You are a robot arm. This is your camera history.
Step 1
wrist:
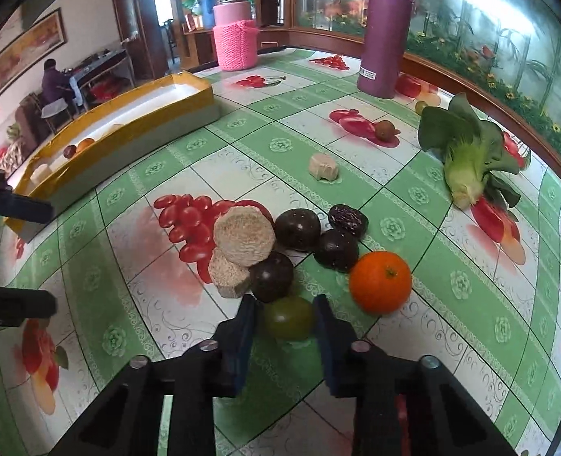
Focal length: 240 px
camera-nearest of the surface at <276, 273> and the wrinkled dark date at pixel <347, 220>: surface at <276, 273>
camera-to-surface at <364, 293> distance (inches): 4.3
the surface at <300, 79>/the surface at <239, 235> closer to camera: surface at <239, 235>
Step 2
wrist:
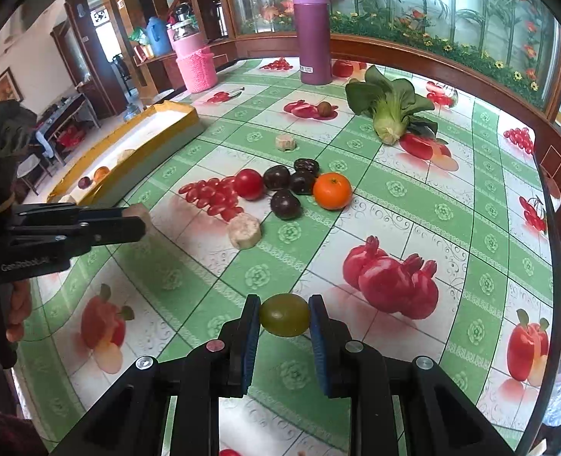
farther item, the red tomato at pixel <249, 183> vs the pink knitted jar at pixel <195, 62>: pink knitted jar
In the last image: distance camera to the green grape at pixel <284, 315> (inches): 4.2
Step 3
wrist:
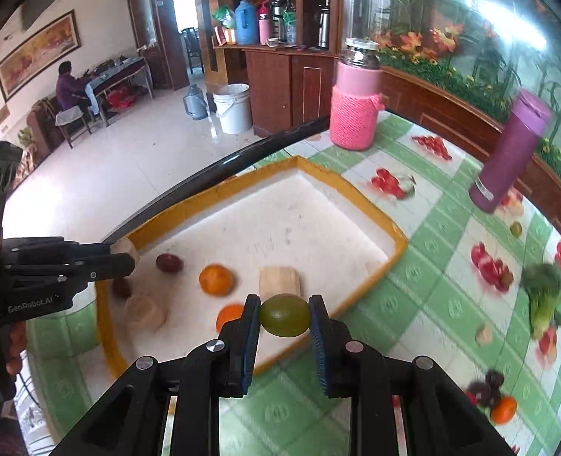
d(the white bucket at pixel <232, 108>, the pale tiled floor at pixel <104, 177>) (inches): 50.6
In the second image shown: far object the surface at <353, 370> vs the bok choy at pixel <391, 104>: bok choy at pixel <391, 104>
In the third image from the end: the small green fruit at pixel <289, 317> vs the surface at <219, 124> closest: small green fruit at pixel <289, 317>
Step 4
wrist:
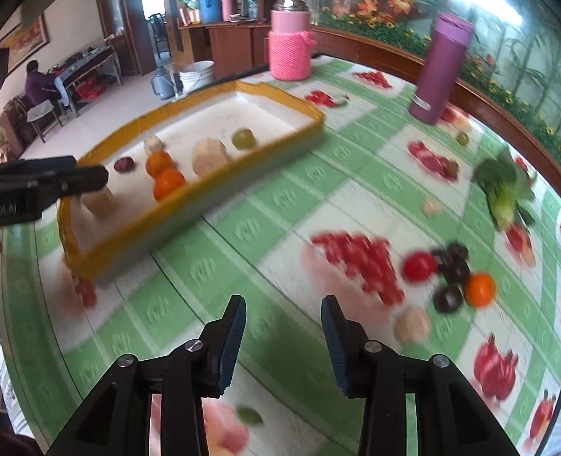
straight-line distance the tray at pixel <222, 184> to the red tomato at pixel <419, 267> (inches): 6.8
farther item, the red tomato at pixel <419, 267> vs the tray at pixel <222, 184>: tray
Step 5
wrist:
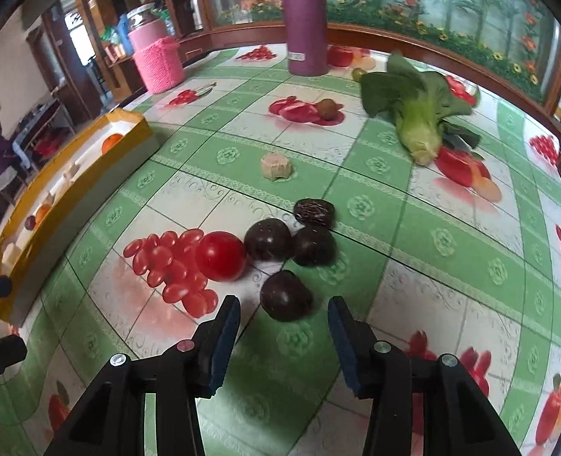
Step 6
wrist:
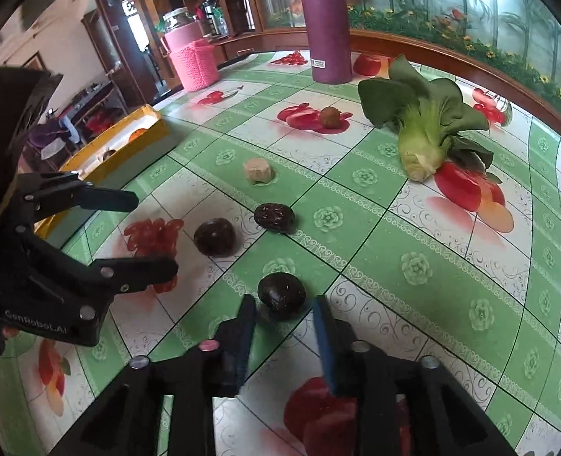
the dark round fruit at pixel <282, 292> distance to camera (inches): 4.6
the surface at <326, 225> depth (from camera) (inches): 6.2
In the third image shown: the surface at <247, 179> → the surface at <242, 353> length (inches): 9.3
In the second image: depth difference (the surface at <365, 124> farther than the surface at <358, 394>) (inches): 9.7
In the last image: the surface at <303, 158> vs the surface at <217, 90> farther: surface at <217, 90>
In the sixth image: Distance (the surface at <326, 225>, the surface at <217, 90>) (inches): 13.7
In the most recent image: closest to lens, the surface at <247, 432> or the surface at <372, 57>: surface at <247, 432>
